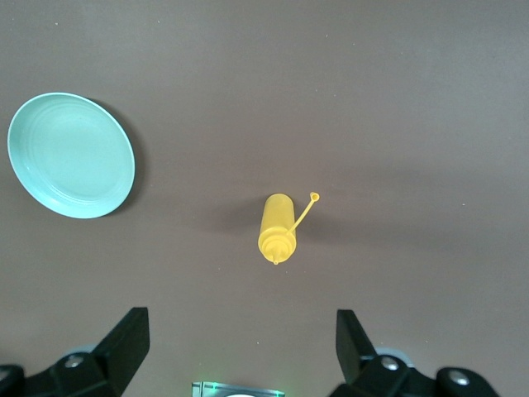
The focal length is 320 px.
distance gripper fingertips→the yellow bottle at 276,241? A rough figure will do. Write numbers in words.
Twenty-two centimetres.

